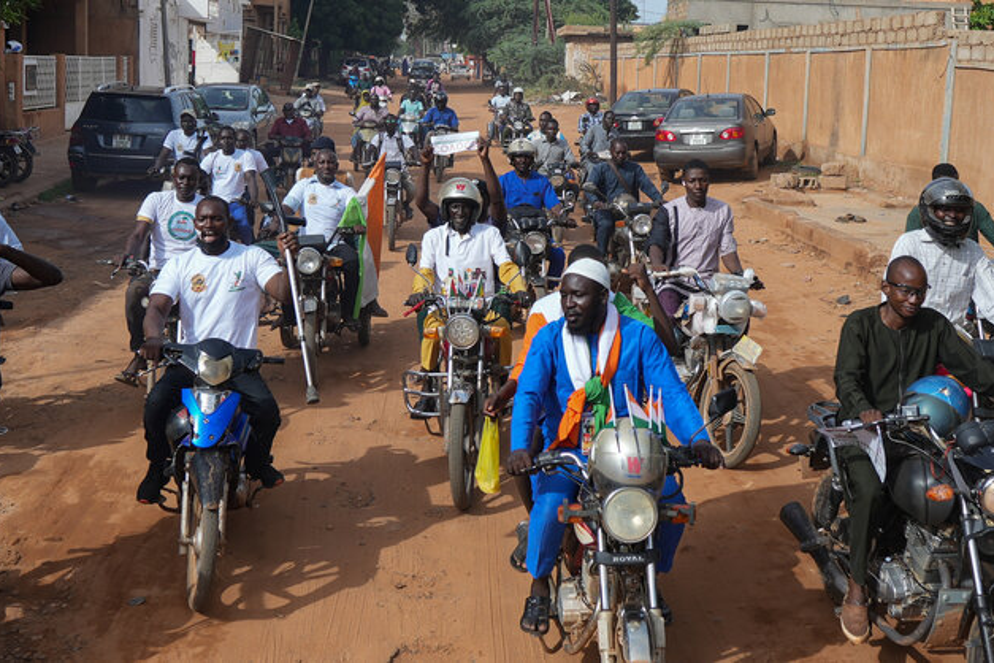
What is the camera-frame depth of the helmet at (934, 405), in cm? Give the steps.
Opposite edges: (916, 380), (962, 423)
Real span across the view ≈ 25.2 cm
Span in pixels = √((962 - 916)² + (423 - 380)²) = 63 px
Focal length ≈ 1230 px
Distance from the camera = focal length · real span / span in pixels = 1230 · 25.2 / 63 = 492.0 cm
